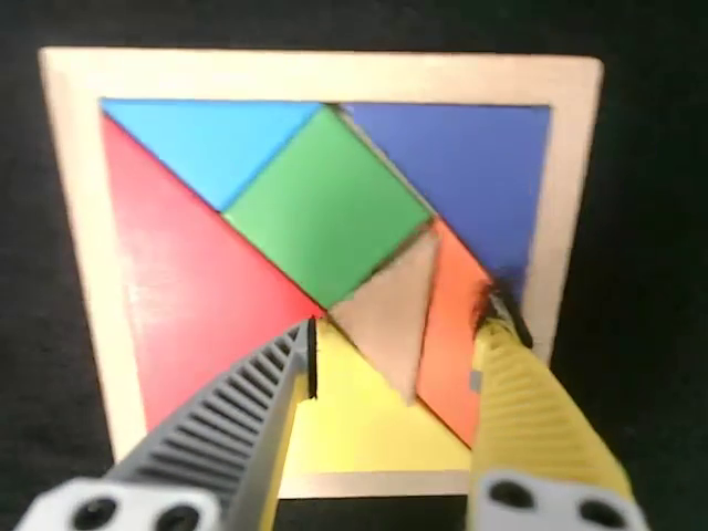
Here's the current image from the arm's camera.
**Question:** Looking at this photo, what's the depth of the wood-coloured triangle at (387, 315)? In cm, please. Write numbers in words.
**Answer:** Thirteen centimetres.

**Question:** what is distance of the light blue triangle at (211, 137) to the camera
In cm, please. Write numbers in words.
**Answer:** Twelve centimetres.

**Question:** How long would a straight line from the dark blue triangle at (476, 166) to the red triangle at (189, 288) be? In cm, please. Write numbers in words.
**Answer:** Eight centimetres.

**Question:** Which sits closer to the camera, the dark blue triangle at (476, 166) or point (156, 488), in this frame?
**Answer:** Point (156, 488).

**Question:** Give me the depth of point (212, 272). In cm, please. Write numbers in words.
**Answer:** Twelve centimetres.

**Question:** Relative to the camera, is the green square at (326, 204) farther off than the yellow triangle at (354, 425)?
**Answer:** No.

